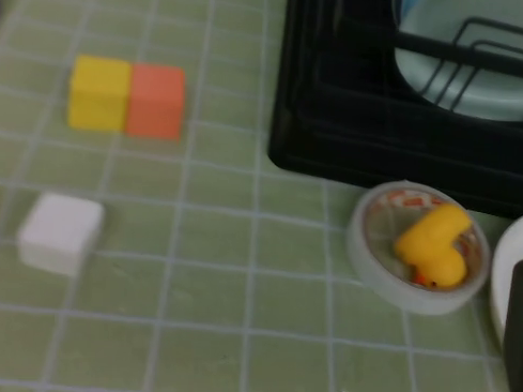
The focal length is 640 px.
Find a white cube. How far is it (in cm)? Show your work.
Location: (62, 232)
Endpoints: (49, 272), (68, 196)
Span in pixels = √((68 − 49)² + (272 − 196)²) = 78 px
True span ≈ 4.4 cm
Distance from the camera = focal length × true span ÷ span in pixels = 640 × 4.4 ÷ 78 = 36.1 cm
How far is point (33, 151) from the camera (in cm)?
43.2
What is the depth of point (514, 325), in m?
0.109
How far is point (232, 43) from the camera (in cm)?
58.0
